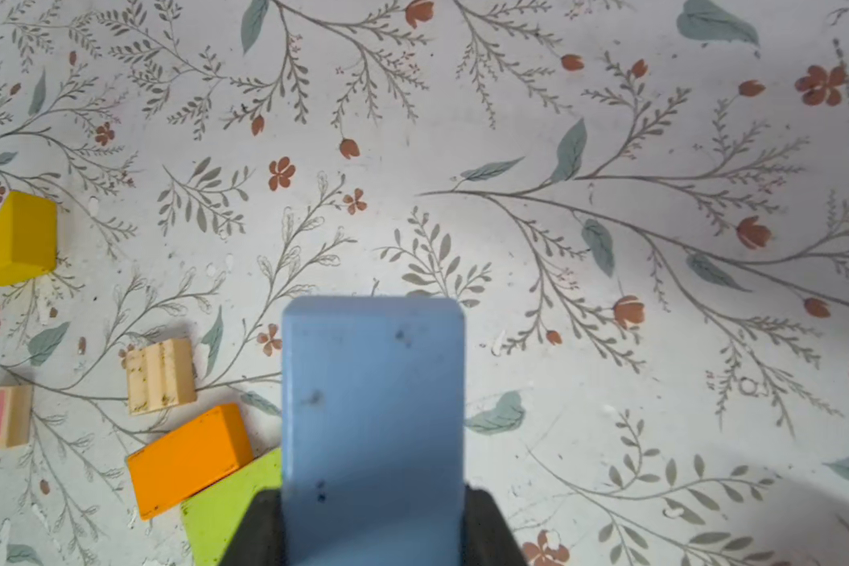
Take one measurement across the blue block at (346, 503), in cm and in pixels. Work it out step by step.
Physical size ≈ 2.8 cm
Opposite edges: (282, 503), (463, 504)
Size in pixels = √((463 − 282)² + (504 − 503)²) = 181 px
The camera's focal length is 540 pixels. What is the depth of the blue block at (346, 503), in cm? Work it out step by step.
Distance = focal length × physical size / size in pixels = 540 × 2.8 / 181 = 8.4 cm
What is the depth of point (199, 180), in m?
0.300
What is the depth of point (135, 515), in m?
0.270
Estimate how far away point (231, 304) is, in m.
0.277
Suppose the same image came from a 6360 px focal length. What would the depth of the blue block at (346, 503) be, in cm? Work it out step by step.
Distance = focal length × physical size / size in pixels = 6360 × 2.8 / 181 = 98.4 cm
